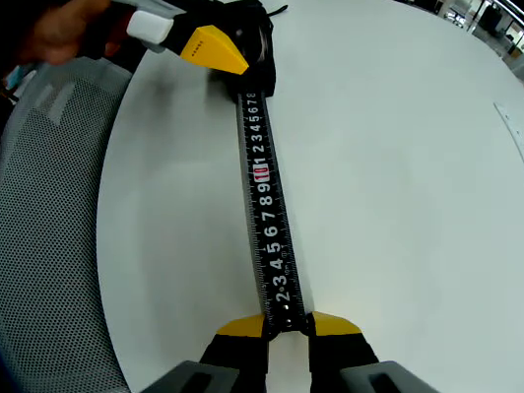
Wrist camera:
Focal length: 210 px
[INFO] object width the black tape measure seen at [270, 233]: 0.02 m.
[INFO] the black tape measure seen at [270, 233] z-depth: 0.12 m.
